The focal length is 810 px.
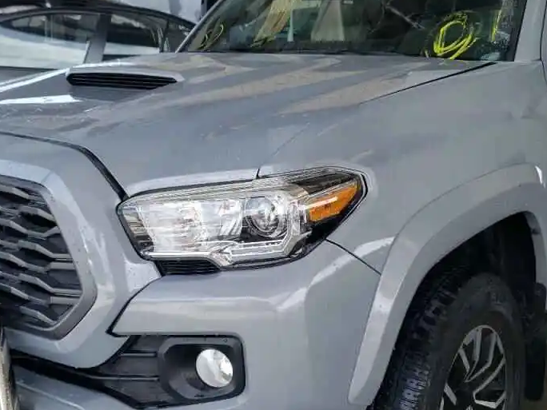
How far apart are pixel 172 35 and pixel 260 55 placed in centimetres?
346

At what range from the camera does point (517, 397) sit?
233cm

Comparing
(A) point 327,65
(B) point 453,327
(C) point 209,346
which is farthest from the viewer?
(A) point 327,65

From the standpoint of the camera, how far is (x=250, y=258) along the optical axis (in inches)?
65.3

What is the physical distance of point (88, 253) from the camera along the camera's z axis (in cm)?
167

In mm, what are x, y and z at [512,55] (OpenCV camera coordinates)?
(717, -449, 2434)

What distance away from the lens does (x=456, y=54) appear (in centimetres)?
251

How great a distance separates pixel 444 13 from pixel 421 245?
116 centimetres

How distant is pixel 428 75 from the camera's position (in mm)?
2201

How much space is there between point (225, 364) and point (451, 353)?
621 mm

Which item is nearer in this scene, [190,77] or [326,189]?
[326,189]

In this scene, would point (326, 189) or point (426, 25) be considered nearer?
point (326, 189)

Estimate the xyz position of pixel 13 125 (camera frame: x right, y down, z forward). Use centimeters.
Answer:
(-61, -19, 195)

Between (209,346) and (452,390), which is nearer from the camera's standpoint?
(209,346)

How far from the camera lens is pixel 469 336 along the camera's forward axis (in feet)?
6.82

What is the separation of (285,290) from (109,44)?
449cm

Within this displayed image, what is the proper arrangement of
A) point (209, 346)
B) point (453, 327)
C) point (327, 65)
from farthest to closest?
1. point (327, 65)
2. point (453, 327)
3. point (209, 346)

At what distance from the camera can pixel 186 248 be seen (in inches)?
65.8

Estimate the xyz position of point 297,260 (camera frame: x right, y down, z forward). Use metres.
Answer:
(0.05, 0.11, 1.64)

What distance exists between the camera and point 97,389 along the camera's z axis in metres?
1.76

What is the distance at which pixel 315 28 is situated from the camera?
2933 mm

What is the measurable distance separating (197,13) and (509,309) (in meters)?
7.04

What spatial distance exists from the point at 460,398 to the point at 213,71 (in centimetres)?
116
